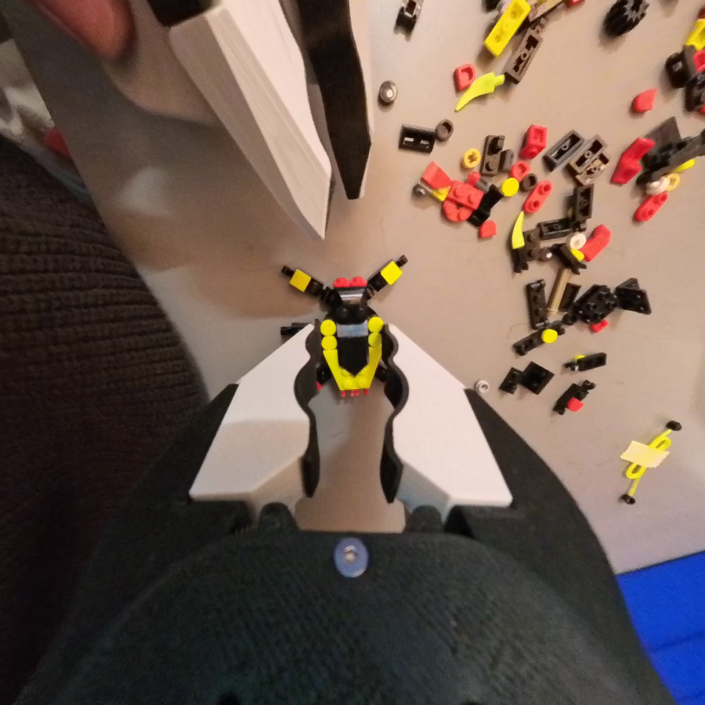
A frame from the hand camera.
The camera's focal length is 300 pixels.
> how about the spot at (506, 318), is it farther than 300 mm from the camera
no
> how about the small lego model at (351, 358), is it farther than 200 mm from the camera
no
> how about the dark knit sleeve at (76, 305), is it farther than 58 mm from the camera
yes
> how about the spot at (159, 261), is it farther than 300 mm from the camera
no
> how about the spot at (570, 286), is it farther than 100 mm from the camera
yes
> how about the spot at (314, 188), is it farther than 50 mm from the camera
yes
